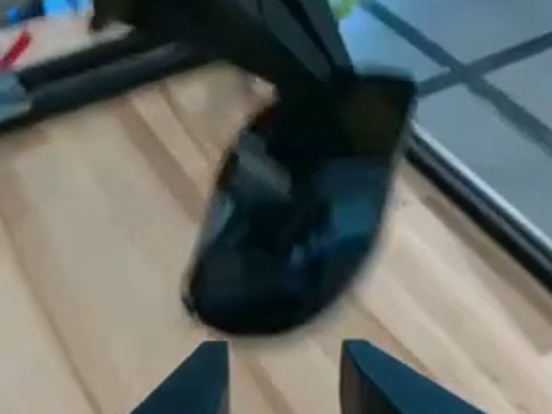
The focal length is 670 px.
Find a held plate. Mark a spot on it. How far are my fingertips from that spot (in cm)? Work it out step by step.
Where the fingertips would meet: at (302, 376), depth ≈ 10.9 cm
Held plate: at (291, 238), depth ≈ 22.2 cm
Ahead = object depth - fingertip depth = 22.2 - 10.9 = 11.3 cm
Right of the fingertips ≈ 0.7 cm
Down from the fingertips ≈ -2.7 cm
Total distance = √(ahead² + right² + down²) = √(11.3² + 0.7² + (-2.7)²) = 11.6 cm
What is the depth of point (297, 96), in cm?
20.8
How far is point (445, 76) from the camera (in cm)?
211.3
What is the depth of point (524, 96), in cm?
204.7
